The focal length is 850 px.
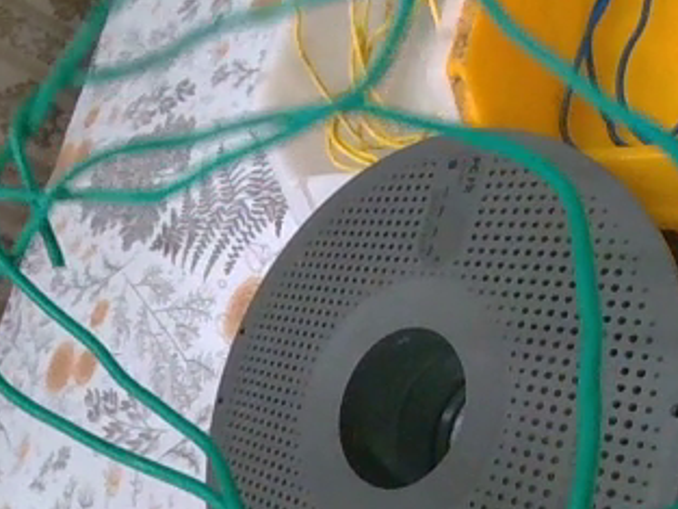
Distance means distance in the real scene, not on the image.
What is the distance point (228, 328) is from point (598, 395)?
28.7 centimetres

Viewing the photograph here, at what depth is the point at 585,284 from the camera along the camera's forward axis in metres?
0.242

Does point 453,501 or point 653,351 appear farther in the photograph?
point 453,501

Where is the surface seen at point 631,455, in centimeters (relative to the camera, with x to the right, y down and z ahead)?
(7.5, 5.2, 21.4)

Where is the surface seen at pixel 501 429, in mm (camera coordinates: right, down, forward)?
(47, 51, 246)

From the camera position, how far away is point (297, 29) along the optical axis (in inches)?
15.69

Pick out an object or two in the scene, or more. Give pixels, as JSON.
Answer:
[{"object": "green cable", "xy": [581, 432]}]

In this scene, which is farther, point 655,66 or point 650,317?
point 655,66

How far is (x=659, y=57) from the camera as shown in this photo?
328 millimetres

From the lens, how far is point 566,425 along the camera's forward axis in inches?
9.14

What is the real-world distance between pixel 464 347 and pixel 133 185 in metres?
0.423

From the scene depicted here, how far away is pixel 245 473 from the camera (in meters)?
0.319

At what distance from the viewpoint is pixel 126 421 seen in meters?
0.523

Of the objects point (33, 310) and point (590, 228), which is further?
point (33, 310)

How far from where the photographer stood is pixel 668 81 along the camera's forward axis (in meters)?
0.321

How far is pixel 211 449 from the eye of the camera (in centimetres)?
33.7

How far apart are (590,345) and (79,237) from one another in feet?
1.715

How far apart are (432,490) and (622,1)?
21.3cm
